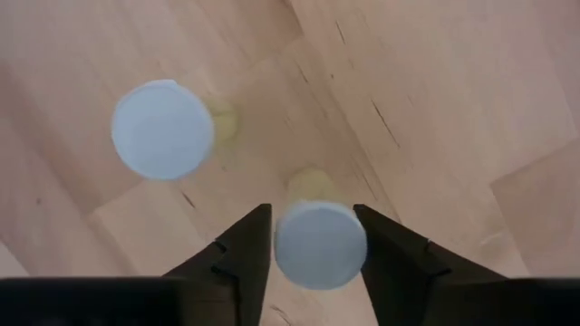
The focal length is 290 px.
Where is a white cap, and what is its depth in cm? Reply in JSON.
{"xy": [161, 128], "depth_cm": 7.5}
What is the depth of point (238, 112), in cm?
13.6
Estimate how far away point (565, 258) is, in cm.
15.0
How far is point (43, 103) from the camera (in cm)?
13.6
